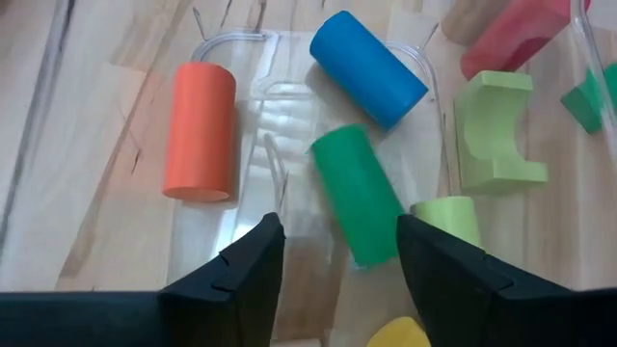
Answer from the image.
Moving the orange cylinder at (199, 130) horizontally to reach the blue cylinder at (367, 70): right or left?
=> Right.
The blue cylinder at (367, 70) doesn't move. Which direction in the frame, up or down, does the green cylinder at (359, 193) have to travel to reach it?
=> Up.
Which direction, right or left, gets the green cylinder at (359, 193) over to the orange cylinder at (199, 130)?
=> Left.
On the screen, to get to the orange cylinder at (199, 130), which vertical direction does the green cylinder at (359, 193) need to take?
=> Up.
